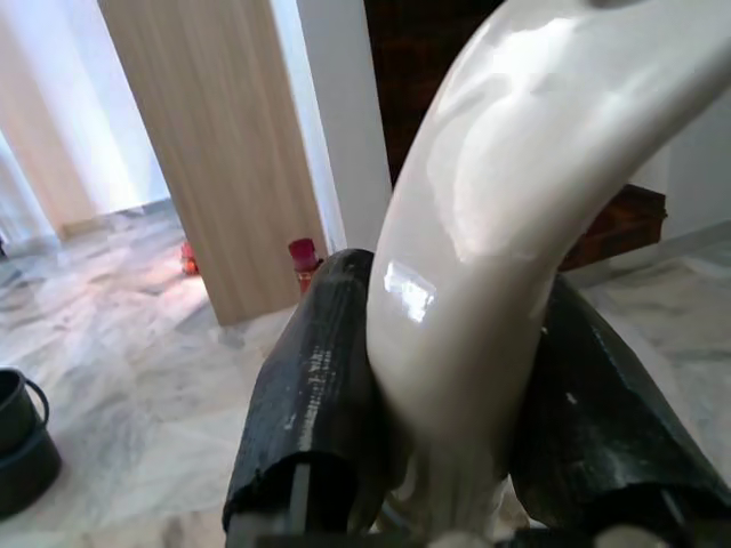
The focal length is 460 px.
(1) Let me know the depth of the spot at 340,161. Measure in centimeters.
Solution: Approx. 109.9 cm.
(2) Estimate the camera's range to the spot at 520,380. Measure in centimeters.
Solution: Approx. 6.2 cm.
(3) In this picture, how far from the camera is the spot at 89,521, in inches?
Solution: Approx. 40.9 in.
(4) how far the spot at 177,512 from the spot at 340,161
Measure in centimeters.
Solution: Approx. 86.7 cm.
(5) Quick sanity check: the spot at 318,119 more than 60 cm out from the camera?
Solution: Yes.
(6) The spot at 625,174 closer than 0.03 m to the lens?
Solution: No.
